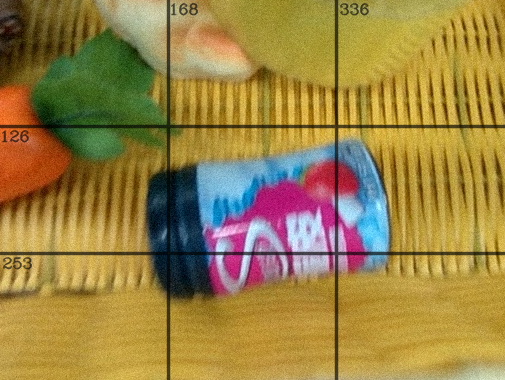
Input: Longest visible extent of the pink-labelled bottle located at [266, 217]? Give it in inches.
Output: around 3.1 inches
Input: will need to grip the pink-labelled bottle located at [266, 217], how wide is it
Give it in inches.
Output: around 1.6 inches
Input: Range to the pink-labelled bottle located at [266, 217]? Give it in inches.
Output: around 6.5 inches
